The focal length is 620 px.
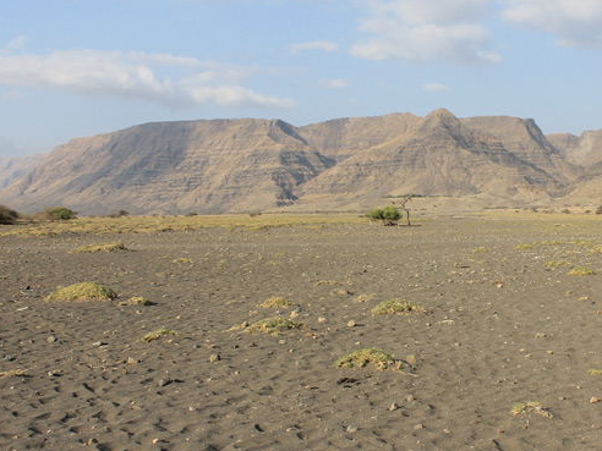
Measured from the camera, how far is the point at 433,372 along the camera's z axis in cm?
924

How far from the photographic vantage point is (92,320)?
46.0 ft

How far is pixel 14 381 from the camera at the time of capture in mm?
9216

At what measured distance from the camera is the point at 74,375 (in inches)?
376

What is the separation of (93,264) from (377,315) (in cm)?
1648

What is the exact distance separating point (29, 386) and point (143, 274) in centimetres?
1415

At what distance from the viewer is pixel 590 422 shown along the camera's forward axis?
690 cm

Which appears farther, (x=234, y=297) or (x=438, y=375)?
(x=234, y=297)

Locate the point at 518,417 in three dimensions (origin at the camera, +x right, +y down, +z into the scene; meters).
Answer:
(2.64, 2.34, 7.16)

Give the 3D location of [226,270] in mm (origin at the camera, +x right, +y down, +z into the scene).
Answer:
(-2730, 1747, 23893)

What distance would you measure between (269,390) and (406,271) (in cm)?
1430

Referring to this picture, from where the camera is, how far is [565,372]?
8.89m

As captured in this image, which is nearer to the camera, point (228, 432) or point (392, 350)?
point (228, 432)

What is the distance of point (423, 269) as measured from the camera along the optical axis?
22824mm

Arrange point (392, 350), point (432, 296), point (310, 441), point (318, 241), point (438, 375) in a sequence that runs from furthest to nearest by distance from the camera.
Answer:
point (318, 241) > point (432, 296) > point (392, 350) > point (438, 375) > point (310, 441)

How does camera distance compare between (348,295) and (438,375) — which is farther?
(348,295)

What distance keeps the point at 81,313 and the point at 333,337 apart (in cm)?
645

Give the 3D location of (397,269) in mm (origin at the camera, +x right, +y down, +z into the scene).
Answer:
(3697, 1701, 23201)

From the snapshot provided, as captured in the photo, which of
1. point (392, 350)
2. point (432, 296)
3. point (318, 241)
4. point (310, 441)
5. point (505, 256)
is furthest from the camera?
point (318, 241)

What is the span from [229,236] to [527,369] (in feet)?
135

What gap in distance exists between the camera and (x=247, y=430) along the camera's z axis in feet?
23.3

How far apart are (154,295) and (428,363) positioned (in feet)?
33.3

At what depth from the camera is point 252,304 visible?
1570 cm
